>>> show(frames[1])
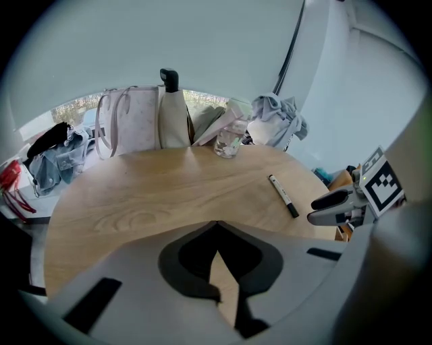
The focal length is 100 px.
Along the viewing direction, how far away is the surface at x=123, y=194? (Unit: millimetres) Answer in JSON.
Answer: {"estimate_mm": 153}
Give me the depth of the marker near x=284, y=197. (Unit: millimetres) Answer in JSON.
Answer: {"estimate_mm": 236}
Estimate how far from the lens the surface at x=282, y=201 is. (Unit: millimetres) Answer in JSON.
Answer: {"estimate_mm": 236}
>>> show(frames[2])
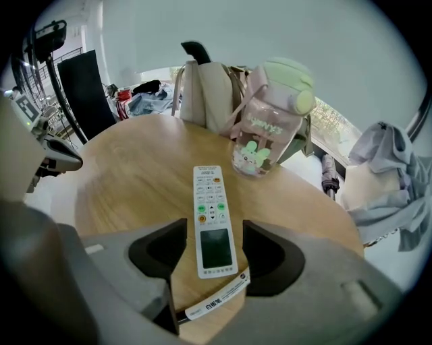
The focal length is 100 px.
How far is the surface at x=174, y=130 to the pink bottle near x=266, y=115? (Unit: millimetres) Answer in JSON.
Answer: {"estimate_mm": 248}
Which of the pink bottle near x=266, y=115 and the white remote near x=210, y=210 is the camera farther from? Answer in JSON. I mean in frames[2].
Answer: {"estimate": "white remote"}
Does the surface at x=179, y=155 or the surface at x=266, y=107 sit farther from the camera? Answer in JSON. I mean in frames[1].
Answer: {"estimate": "surface at x=266, y=107"}
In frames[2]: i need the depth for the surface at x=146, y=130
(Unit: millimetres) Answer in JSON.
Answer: {"estimate_mm": 265}
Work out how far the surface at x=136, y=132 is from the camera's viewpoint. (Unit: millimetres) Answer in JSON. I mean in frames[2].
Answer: {"estimate_mm": 257}
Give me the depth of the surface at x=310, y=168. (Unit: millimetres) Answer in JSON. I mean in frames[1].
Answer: {"estimate_mm": 1193}
